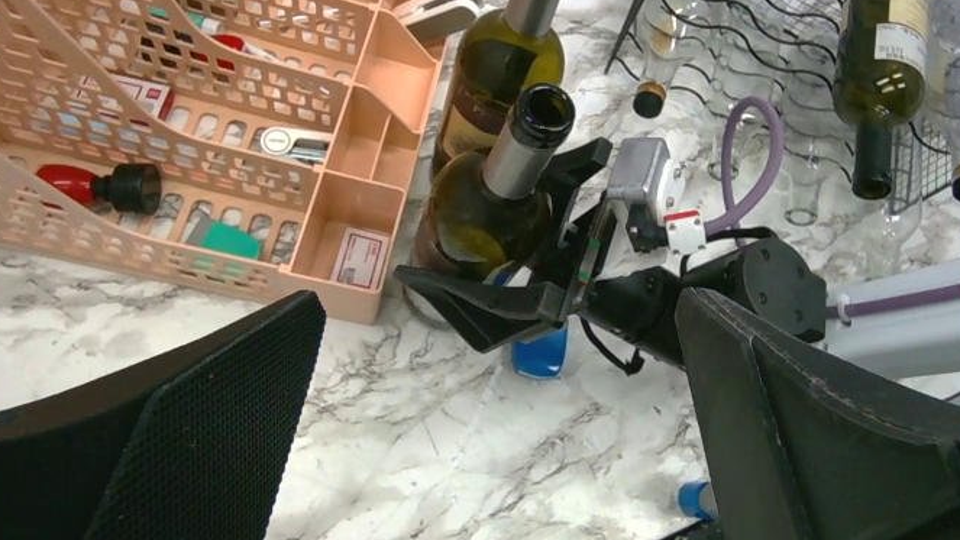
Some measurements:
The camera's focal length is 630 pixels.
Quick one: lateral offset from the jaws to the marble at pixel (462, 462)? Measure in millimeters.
45 mm left.

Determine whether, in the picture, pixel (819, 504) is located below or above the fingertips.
Below.

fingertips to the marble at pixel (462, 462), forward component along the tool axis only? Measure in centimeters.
9.0 cm.

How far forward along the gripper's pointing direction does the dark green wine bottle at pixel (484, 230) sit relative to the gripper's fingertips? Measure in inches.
5.5 in.

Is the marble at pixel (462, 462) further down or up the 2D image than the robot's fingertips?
Down.

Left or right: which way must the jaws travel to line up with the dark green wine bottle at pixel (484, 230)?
Left.

